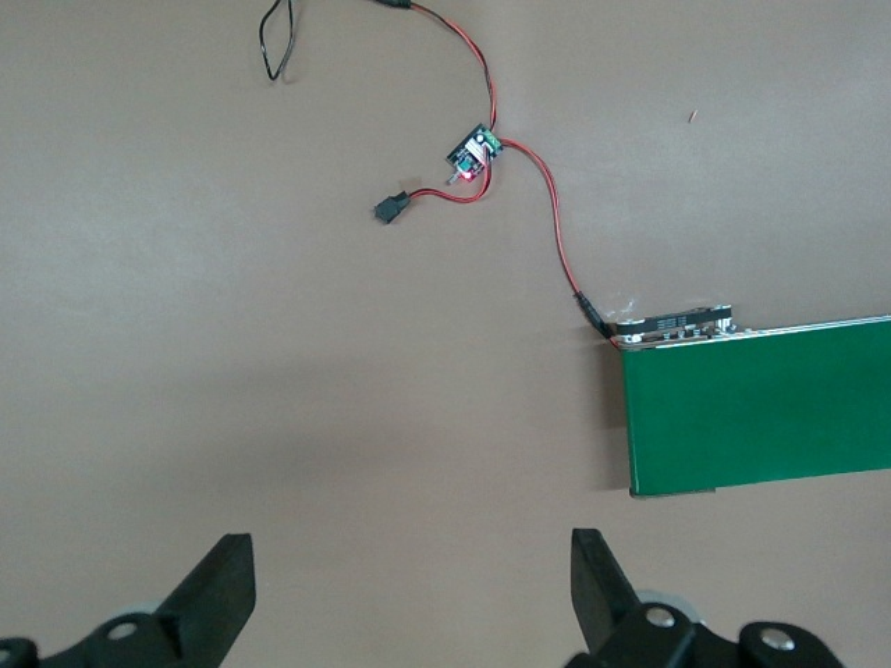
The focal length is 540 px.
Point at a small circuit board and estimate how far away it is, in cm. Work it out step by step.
Location: (471, 156)
Endpoints: (448, 180), (493, 135)
Span in pixels = √((493 − 448)² + (180 − 135)²) = 64 px
Physical span ≈ 6.4 cm
Depth = focal length × physical span / span in pixels = 540 × 6.4 / 64 = 54.0 cm
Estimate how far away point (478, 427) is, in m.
0.60
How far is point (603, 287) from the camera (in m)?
0.57
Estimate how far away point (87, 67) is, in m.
0.55
